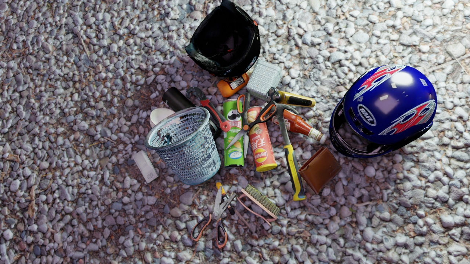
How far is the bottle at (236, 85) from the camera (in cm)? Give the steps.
Edge pixels: (216, 85), (251, 73)
Physical size across the view ≈ 13.3 cm
Size in pixels = √((251 - 216)² + (85 - 73)²) = 37 px
Focal length ≈ 340 px
Distance from the camera = focal length × physical size / size in pixels = 340 × 13.3 / 37 = 122.2 cm
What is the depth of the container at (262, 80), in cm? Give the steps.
Edge pixels: (271, 63), (257, 97)
Physical size across the view ≈ 12.9 cm
Size in pixels = √((271 - 257)² + (97 - 63)²) = 37 px
Distance from the camera = focal length × physical size / size in pixels = 340 × 12.9 / 37 = 118.5 cm
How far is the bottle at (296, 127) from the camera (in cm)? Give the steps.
Edge pixels: (274, 116), (324, 143)
Physical size across the view ≈ 19.1 cm
Size in pixels = √((324 - 274)² + (143 - 116)²) = 57 px
Distance from the camera = focal length × physical size / size in pixels = 340 × 19.1 / 57 = 113.9 cm
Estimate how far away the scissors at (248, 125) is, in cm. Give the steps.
Edge pixels: (247, 92), (228, 148)
Physical size across the view ≈ 19.4 cm
Size in pixels = √((247 - 228)² + (148 - 92)²) = 59 px
Distance from the camera = focal length × physical size / size in pixels = 340 × 19.4 / 59 = 111.8 cm
